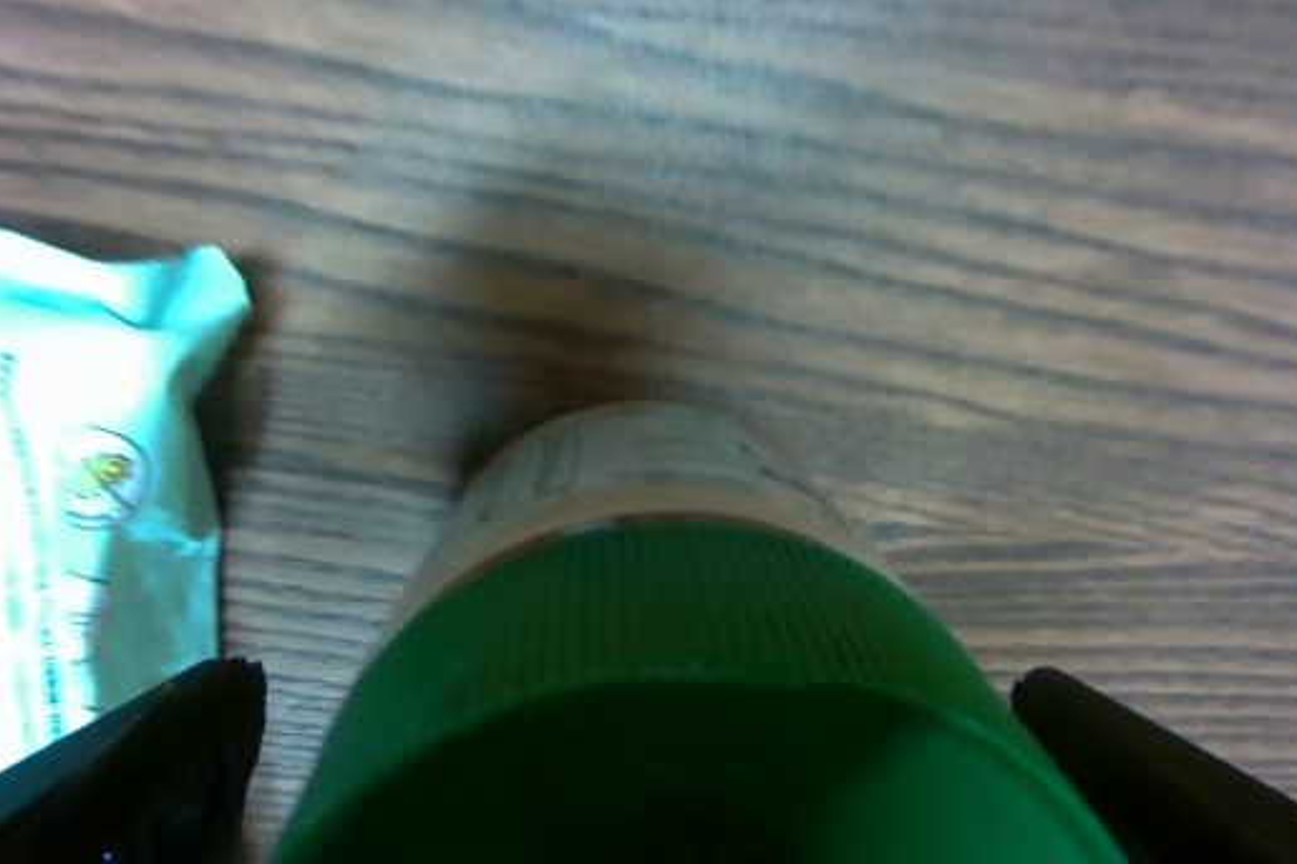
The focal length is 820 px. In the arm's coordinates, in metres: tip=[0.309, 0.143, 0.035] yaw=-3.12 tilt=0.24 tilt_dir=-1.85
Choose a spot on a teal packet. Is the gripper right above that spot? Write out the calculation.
Teal packet: at (31, 351)
Where the gripper would land: (619, 569)
Gap right in the picture ≈ -0.072 m
Gap up in the picture ≈ 0.041 m
Picture right, in the arm's axes = (cos(yaw), sin(yaw)) = (cos(-3.12), sin(-3.12)) = (-1.000, -0.022)
Picture up, in the arm's axes = (-sin(yaw), cos(yaw)) = (0.022, -1.000)
Move = gap right × picture right + gap up × picture up = -0.072 × (-1.000, -0.022) + 0.041 × (0.022, -1.000) = (0.073, -0.039) m
Target = tip + move = (0.309, 0.143) + (0.073, -0.039) = (0.382, 0.104) m
Distance to move = √(0.073² + (-0.039)²) = 0.083 m
Lined up (within 0.02 m)? 0.083 ≥ 0.02, so no
